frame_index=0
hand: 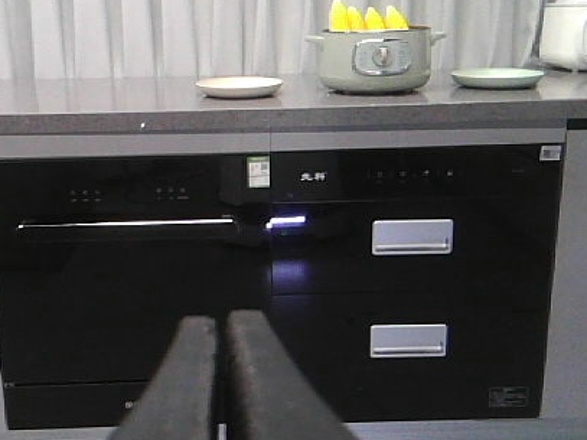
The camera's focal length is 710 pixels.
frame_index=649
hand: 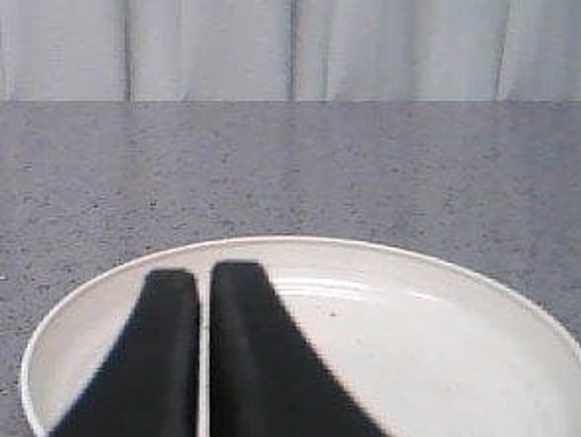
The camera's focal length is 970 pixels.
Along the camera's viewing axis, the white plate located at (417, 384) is 0.38 m out.
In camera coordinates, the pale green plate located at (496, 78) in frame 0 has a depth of 1.57 m.
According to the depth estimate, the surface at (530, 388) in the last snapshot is 0.36 m from the camera.
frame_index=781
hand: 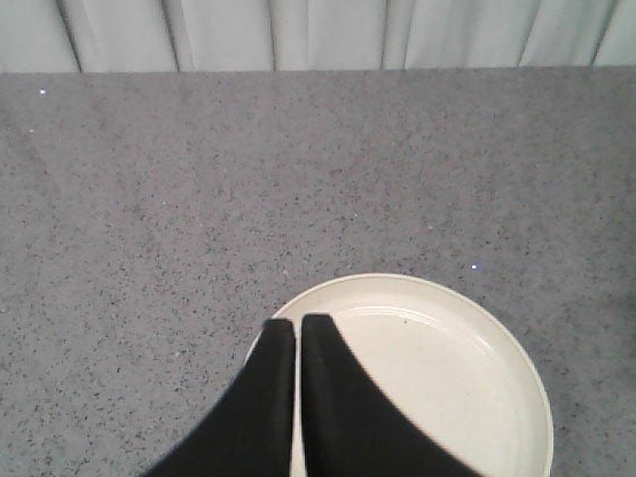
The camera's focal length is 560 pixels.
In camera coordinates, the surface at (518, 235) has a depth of 0.49 m.
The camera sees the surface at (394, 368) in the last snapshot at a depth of 0.40 m.
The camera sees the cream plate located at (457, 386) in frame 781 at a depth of 0.39 m.
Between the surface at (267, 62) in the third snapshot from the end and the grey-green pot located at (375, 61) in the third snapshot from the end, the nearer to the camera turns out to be the grey-green pot located at (375, 61) in the third snapshot from the end.
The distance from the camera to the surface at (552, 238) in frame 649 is 0.53 m.
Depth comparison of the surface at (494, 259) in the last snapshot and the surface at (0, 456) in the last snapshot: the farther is the surface at (494, 259) in the last snapshot.
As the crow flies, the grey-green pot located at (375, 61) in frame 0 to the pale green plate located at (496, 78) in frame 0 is 0.28 m.
